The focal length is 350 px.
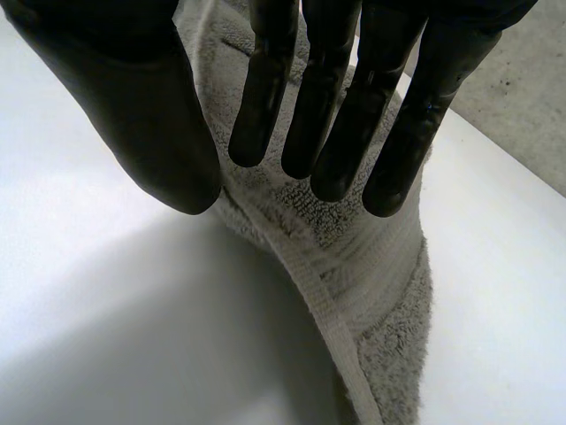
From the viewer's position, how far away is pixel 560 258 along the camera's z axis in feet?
1.24

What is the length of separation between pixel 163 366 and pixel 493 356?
23.6 centimetres

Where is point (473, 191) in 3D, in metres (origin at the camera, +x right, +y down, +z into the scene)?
(0.222, -0.021, 0.398)

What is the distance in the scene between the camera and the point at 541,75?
50.8cm

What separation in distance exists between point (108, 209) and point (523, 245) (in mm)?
394

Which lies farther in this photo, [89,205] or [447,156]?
[447,156]

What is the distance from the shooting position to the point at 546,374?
26.4 centimetres

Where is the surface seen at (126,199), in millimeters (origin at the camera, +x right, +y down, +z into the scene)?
(-98, -6, 223)

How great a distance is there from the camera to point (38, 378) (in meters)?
0.16

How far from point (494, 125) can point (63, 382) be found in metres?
0.64

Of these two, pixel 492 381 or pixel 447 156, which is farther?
pixel 447 156

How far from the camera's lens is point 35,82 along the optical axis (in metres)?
0.26

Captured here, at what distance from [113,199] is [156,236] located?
39 mm

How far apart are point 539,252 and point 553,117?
0.884 ft

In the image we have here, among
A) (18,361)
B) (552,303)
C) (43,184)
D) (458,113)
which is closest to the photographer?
(18,361)

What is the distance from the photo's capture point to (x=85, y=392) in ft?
0.52

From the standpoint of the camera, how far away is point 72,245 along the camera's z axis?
0.636ft

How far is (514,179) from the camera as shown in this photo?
19.01 inches

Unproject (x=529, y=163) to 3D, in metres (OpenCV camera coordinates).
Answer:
(0.397, -0.074, 0.549)

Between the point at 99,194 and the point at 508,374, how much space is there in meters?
0.31

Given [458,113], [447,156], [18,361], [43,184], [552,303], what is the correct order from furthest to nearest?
[458,113], [447,156], [552,303], [43,184], [18,361]

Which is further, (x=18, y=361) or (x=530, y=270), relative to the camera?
(x=530, y=270)

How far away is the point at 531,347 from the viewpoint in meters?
0.28
